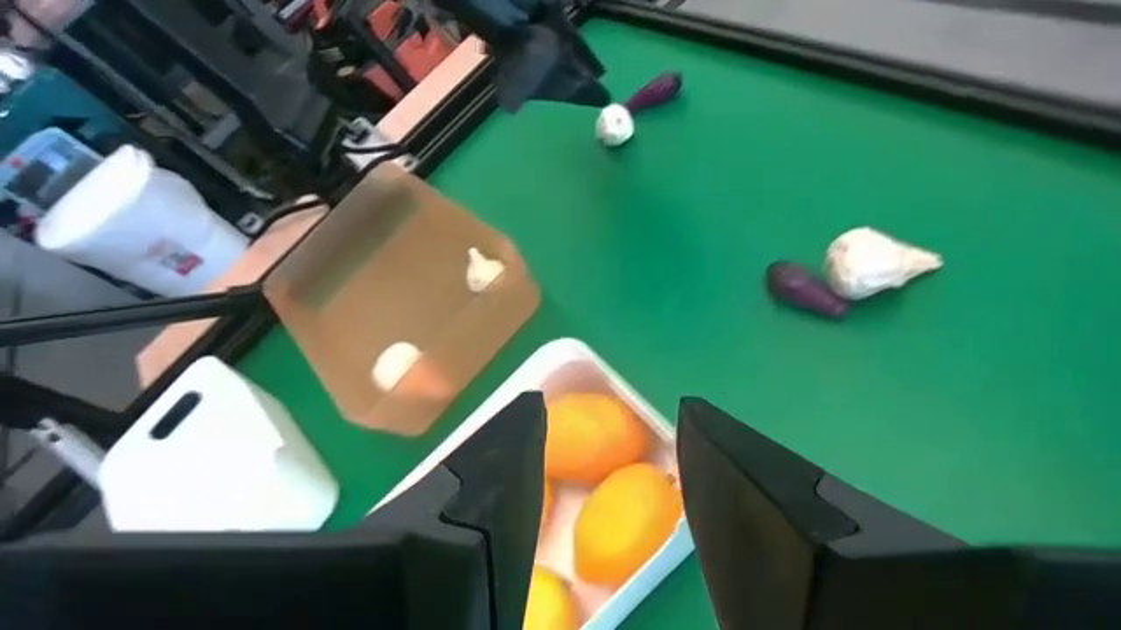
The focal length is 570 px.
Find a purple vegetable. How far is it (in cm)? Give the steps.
Position in the image: (799, 289)
Edges: (766, 275), (849, 303)
Size in the image = sqrt((849 - 766)**2 + (303 - 275)**2) = 88 px
Real size ~ 5.5 cm
Distance = focal length * real size / size in the image = 570 * 5.5 / 88 = 35.6 cm
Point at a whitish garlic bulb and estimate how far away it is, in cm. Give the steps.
Position in the image: (873, 263)
Edges: (871, 228), (890, 287)
Size in the image = sqrt((890 - 871)**2 + (287 - 228)**2) = 62 px
Real size ~ 3.9 cm
Distance = focal length * real size / size in the image = 570 * 3.9 / 62 = 35.9 cm
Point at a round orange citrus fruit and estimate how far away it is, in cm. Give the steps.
Position in the image: (627, 517)
Edges: (576, 570), (670, 476)
Size in the image = sqrt((670 - 576)**2 + (570 - 476)**2) = 133 px
Real size ~ 7.5 cm
Distance = focal length * real size / size in the image = 570 * 7.5 / 133 = 32.1 cm
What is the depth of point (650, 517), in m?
0.31
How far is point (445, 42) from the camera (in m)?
2.13
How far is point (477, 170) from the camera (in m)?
0.63
